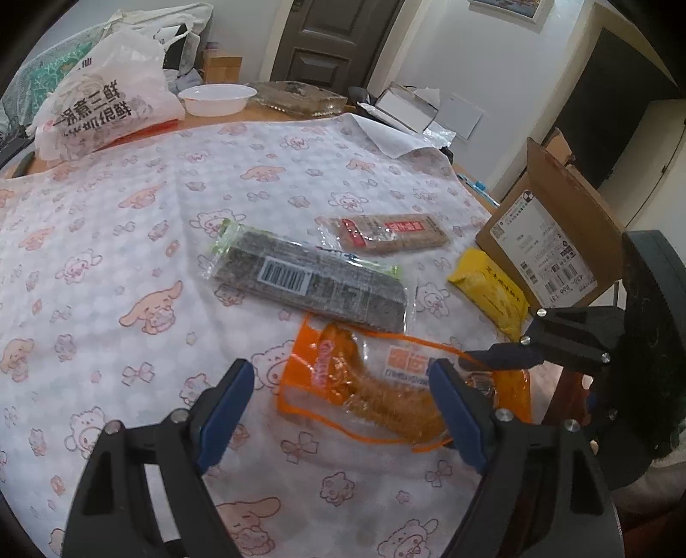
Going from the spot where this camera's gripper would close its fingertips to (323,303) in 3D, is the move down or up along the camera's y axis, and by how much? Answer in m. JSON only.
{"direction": "up", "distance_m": 0.027}

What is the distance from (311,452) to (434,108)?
19.63 inches

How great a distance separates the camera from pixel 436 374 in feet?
0.350

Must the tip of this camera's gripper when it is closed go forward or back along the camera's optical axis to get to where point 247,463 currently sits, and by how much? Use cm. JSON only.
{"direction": "back", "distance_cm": 2.9}

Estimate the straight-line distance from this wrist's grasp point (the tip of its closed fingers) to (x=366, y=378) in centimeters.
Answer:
2.6

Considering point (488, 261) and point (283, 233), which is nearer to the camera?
point (283, 233)

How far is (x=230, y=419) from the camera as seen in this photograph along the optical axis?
0.083m

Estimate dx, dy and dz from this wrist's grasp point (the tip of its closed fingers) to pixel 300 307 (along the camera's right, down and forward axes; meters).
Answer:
(-0.026, -0.024, 0.031)

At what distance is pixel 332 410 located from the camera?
13.3cm

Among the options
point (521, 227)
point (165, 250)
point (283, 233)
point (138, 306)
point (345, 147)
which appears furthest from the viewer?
point (345, 147)

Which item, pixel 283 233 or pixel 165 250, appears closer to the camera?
pixel 165 250

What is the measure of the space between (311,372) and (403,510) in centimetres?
9.8

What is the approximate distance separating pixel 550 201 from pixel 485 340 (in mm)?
159

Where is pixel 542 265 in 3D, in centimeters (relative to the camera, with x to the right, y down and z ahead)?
(21.6, -2.8, 22.3)

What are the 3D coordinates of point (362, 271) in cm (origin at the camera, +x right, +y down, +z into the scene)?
(1.4, -1.3, 17.5)

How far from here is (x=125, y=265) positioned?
0.140 metres

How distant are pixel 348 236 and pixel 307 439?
0.507ft

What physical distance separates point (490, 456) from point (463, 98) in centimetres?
199.4

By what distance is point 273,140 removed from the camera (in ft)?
0.991

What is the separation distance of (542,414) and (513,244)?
18.4 centimetres

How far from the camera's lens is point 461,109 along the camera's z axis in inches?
52.97

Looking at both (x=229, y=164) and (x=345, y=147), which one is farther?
(x=345, y=147)

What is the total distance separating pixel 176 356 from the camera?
121 millimetres

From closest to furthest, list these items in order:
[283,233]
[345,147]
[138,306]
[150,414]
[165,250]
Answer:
[150,414]
[138,306]
[165,250]
[283,233]
[345,147]

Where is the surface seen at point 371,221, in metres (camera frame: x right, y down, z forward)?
(0.027, -0.062, 0.232)

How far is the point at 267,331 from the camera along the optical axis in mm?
150

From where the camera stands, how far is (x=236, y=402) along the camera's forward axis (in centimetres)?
9.1
